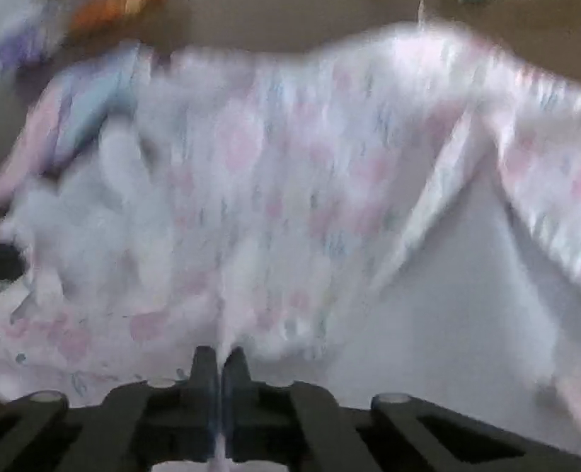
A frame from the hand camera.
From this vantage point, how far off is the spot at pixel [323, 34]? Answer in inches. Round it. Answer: It's about 18 in away.
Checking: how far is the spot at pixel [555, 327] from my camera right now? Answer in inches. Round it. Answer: The spot at pixel [555, 327] sits about 7 in away.
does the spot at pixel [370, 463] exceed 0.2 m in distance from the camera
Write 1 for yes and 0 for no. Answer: 0
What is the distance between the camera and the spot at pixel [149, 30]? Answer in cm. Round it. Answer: 72 cm, roughly.
